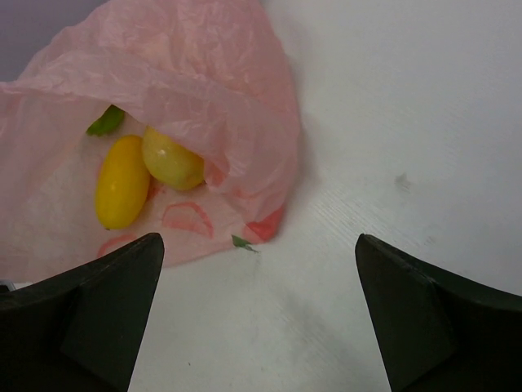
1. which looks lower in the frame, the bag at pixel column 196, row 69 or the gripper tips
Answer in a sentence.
The gripper tips are lower in the frame.
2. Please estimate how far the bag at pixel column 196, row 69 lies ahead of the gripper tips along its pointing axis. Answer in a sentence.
The fingertips would come level with the bag after a forward move of 21.7 cm.
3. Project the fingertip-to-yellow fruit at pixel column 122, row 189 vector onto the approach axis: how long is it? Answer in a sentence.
The remaining forward travel before the fingers are even with the yellow fruit at pixel column 122, row 189 is 16.8 cm.
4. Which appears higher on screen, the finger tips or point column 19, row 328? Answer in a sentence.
The finger tips are higher in the image.
